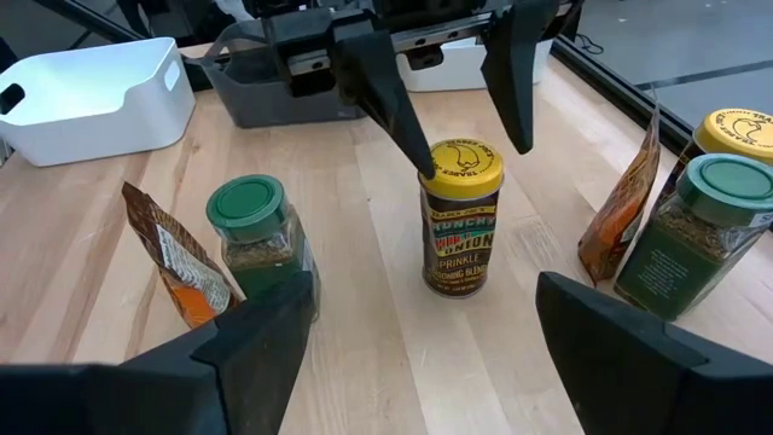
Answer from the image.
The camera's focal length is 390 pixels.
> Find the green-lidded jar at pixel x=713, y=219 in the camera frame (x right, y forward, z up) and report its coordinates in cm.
(16.7, 20.0, 0.0)
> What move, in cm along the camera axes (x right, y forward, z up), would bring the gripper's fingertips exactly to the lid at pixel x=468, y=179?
(3.3, 10.7, 4.0)
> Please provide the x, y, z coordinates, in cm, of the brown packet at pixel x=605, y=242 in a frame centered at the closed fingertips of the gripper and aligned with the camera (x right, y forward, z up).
(13.6, 15.4, 0.3)
